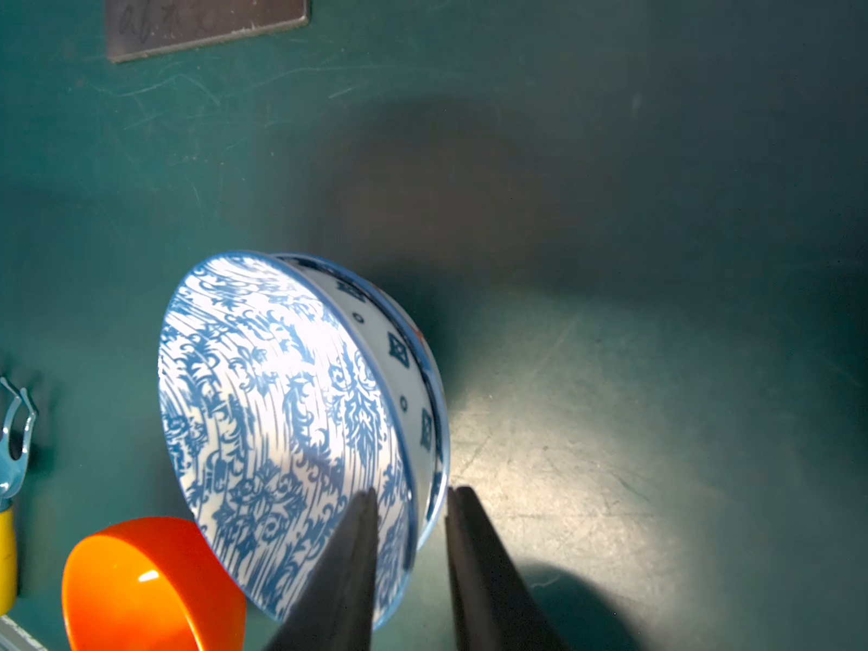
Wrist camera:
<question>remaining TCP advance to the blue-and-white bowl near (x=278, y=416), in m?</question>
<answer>0.058</answer>
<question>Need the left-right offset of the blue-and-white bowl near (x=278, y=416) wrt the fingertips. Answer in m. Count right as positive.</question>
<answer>-0.058</answer>
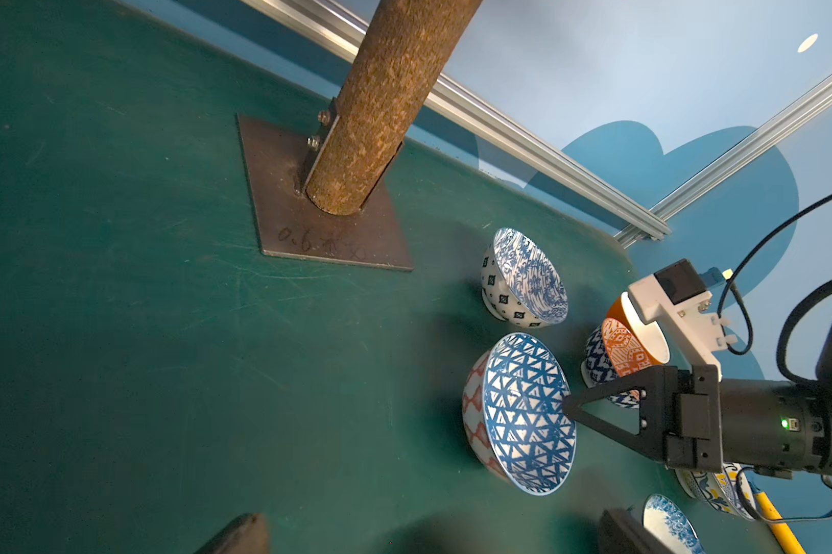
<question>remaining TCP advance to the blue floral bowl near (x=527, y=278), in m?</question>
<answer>0.328</answer>
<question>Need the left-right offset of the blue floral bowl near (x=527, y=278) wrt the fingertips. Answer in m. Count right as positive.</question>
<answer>0.112</answer>
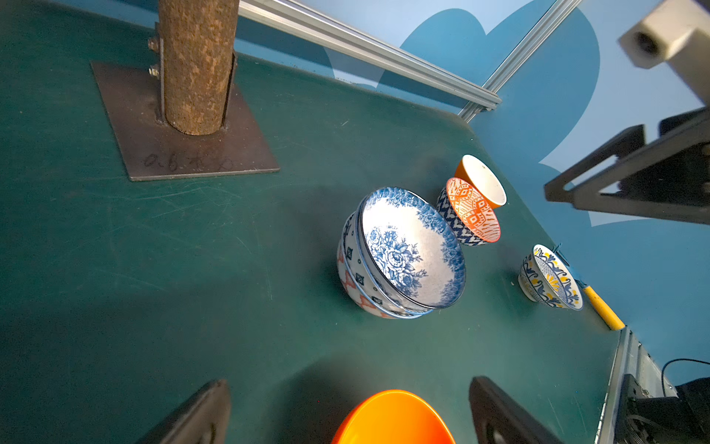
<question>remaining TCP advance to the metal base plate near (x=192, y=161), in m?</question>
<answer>0.184</answer>
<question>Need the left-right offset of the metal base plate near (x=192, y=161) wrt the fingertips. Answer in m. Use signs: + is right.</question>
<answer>-0.153</answer>
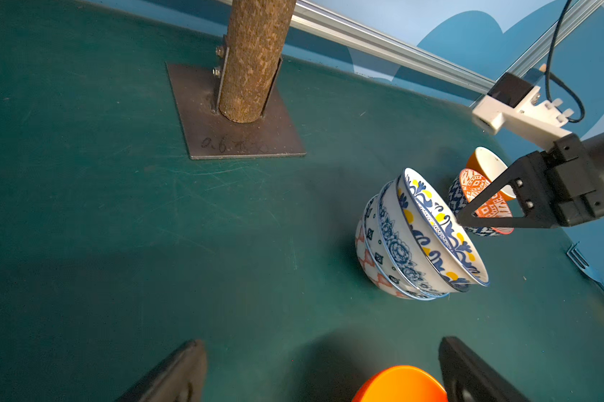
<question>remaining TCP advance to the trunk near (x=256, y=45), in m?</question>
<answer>0.200</answer>
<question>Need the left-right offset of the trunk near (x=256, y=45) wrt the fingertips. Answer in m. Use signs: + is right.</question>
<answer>-0.062</answer>
